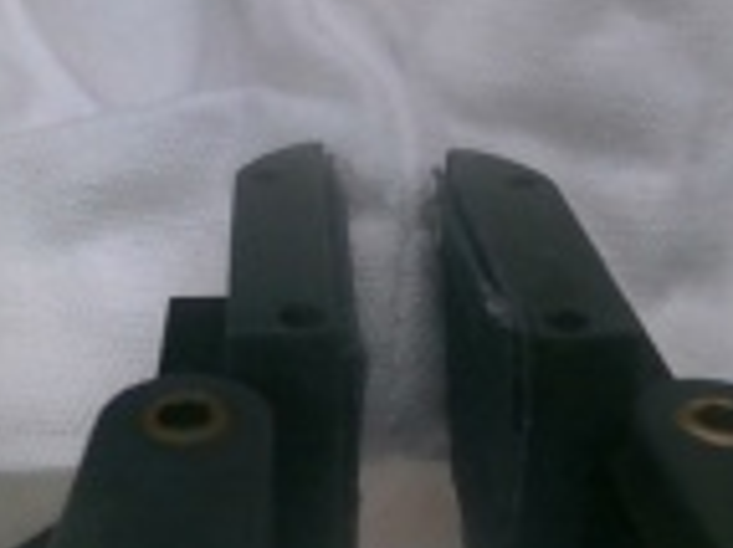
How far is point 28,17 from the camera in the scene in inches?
7.11

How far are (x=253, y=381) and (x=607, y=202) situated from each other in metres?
0.093

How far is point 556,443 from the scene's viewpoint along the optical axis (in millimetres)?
78

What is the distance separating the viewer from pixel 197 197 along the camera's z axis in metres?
0.132

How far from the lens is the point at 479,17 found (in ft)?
0.531

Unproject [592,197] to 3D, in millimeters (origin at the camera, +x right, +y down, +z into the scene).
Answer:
(31, -11, 158)

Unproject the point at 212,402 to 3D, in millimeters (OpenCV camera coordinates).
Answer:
(-10, 8, 71)

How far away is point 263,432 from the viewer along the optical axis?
0.069m

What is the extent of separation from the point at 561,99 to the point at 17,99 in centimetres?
8.5

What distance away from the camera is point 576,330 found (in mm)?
78

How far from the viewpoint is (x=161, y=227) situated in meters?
0.133

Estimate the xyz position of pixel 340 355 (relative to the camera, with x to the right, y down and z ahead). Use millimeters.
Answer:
(-2, 6, 78)

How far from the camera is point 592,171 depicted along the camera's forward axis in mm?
159

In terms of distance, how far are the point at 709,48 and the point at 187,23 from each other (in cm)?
8.0

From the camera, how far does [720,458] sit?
2.70 inches
